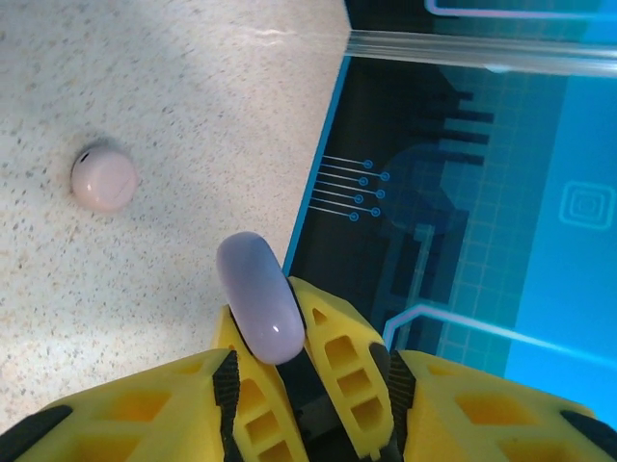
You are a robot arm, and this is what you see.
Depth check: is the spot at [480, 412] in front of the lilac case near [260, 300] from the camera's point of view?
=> Yep.
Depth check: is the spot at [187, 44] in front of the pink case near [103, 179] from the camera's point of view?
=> Nope.
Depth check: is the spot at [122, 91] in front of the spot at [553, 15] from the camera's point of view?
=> Yep.
